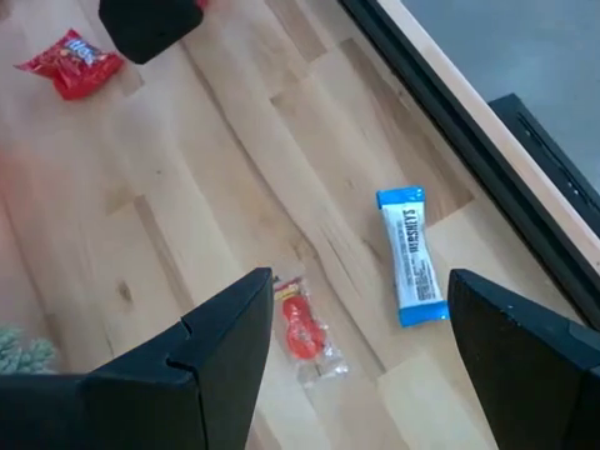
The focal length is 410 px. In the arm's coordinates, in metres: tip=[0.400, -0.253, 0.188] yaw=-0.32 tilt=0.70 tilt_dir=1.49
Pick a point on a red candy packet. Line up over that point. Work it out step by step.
Red candy packet: at (75, 64)
Spot straight below the gripper: (400, 331)
Gap right in the picture ~ -0.273 m
Gap up in the picture ~ 0.227 m
Picture right, in the arm's axes = (cos(yaw), sin(yaw)) = (cos(-0.32), sin(-0.32)) = (0.949, -0.315)
Picture up, in the arm's axes = (-sin(yaw), cos(yaw)) = (0.315, 0.949)
Move = gap right * picture right + gap up * picture up = -0.273 * (0.949, -0.315) + 0.227 * (0.315, 0.949) = (-0.188, 0.301) m
Target = tip + move = (0.400, -0.253) + (-0.188, 0.301) = (0.212, 0.048) m
Length of the move = sqrt((-0.188)**2 + 0.301**2) = 0.355 m
Lined up already (within 0.02 m)? 0.355 >= 0.02, so no
